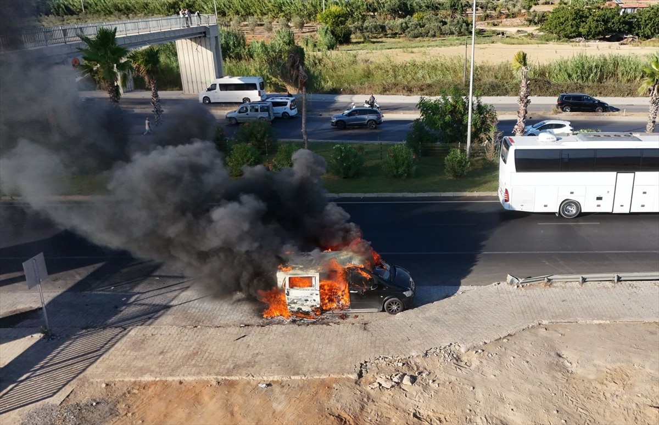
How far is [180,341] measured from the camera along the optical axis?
11.6m

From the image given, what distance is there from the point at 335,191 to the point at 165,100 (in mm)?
25016

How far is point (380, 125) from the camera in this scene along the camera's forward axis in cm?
3334

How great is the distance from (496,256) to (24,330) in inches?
488

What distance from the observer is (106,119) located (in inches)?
758

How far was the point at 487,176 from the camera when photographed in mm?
22625

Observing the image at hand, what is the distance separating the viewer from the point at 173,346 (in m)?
11.4

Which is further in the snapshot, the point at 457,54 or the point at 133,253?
the point at 457,54

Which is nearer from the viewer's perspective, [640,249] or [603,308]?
[603,308]

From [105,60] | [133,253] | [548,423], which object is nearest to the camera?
[548,423]

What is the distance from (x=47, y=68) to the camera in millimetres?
18281

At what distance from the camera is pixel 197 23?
128 feet

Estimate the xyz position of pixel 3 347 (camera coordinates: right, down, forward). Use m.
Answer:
(-7.21, 2.99, 11.79)

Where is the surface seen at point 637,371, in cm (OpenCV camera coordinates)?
(589, 305, 1021)

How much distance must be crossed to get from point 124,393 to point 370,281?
557 cm

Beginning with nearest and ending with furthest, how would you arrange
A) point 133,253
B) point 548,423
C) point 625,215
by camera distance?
point 548,423
point 133,253
point 625,215

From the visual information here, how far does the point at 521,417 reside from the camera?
29.9ft

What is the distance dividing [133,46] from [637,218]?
27402mm

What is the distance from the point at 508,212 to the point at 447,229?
119 inches

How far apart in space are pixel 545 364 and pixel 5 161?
1638 cm

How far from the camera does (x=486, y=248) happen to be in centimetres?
1602

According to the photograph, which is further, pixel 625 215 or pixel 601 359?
pixel 625 215

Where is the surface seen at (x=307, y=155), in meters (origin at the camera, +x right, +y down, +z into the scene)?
(-0.60, -1.54, 14.44)
